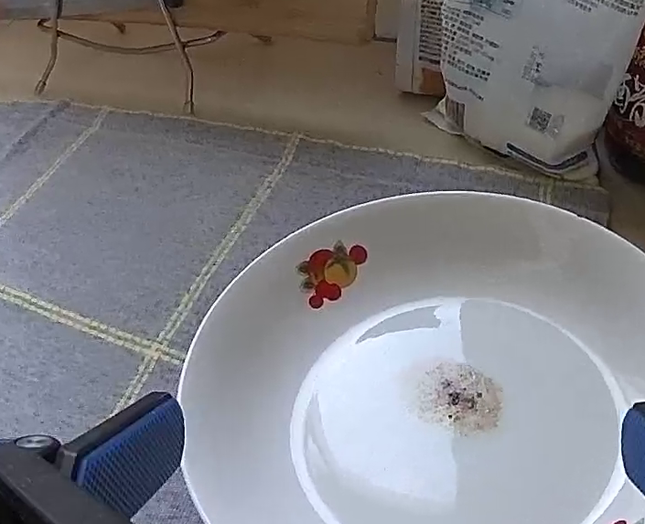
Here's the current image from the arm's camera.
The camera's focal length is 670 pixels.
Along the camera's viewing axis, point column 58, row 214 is 0.375 m out.
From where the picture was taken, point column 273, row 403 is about 0.244 m away.
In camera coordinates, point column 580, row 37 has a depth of 0.291 m.
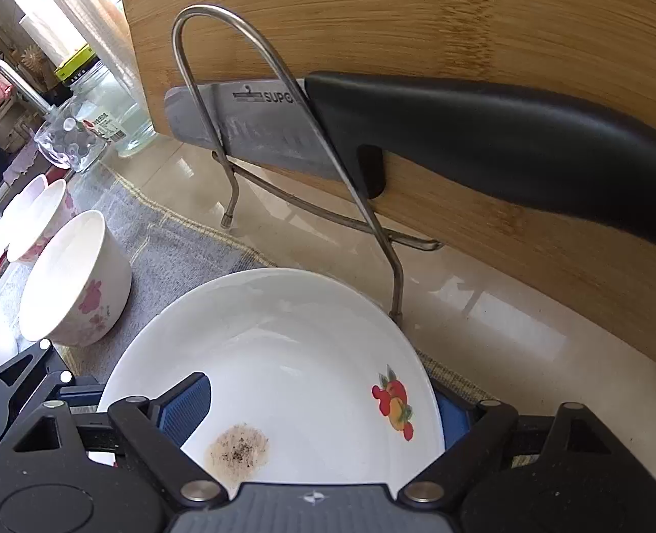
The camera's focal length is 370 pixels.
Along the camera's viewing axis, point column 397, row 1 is 0.093 m out.
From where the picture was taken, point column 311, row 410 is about 0.165 m away.
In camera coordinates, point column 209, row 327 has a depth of 0.178 m.
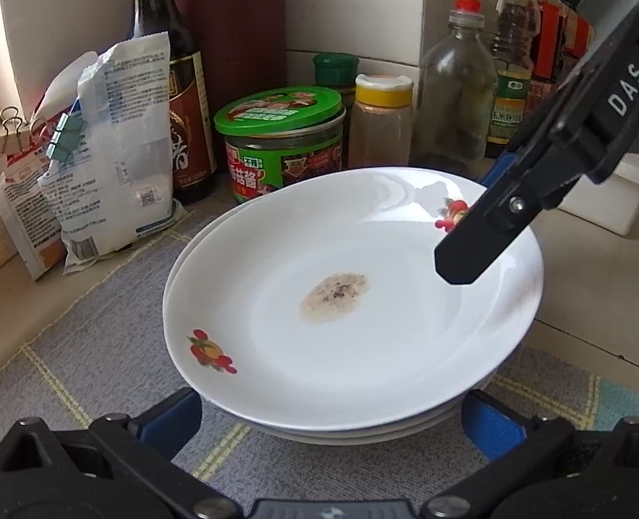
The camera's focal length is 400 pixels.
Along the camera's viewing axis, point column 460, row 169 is 0.341 m out.
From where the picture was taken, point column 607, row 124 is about 0.082 m away.
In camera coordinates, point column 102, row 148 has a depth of 0.254 m.
